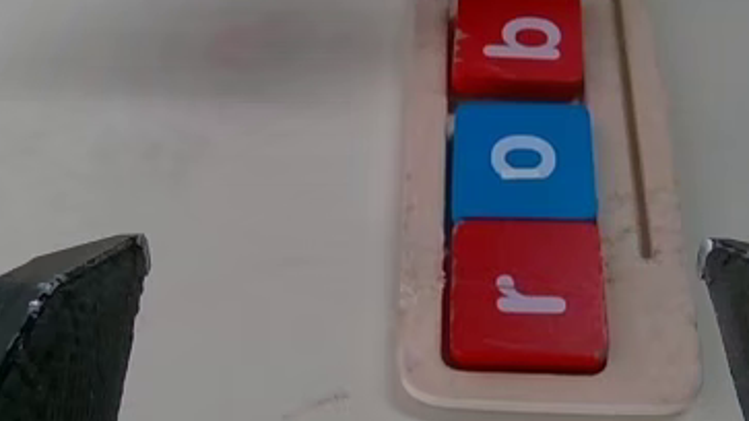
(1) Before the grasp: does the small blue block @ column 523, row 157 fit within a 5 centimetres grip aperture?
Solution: yes
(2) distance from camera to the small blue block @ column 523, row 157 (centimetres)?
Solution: about 17.6 centimetres
